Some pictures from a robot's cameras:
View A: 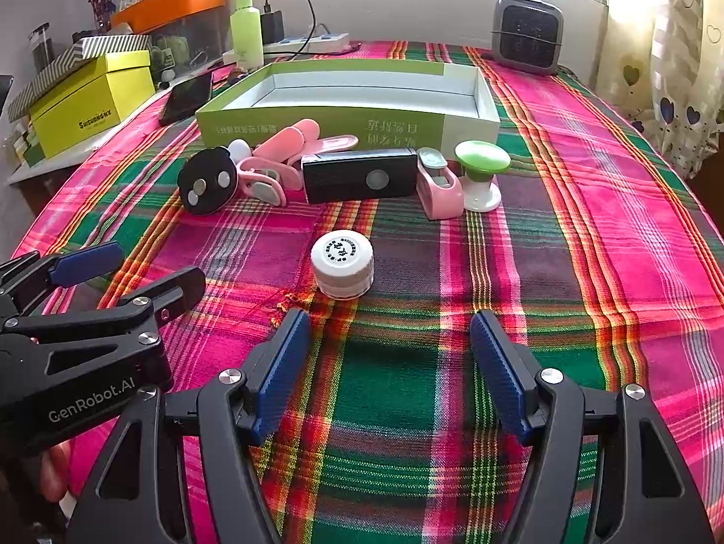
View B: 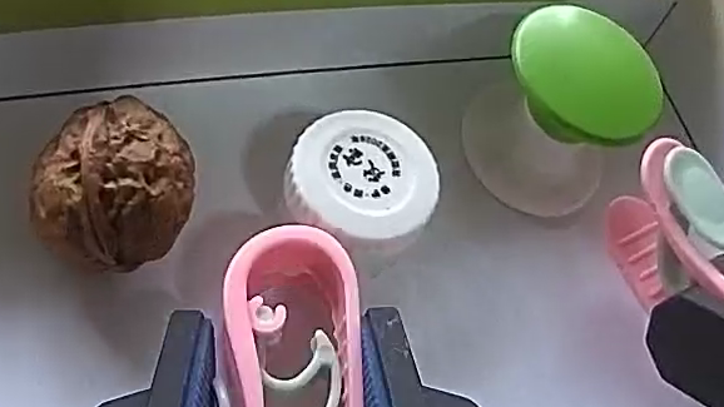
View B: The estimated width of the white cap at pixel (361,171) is 2.7cm.
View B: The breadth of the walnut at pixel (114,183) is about 2.7cm.
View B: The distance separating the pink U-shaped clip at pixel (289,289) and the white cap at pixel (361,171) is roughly 2.4cm.
